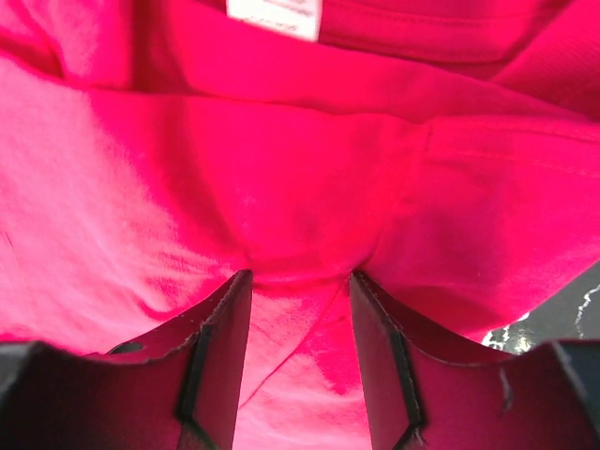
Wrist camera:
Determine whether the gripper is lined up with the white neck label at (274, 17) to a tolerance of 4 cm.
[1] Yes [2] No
[2] No
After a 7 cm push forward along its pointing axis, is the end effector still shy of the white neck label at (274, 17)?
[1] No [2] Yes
[1] No
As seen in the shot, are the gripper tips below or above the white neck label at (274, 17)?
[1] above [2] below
[2] below
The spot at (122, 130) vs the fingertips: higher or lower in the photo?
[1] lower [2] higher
[2] higher
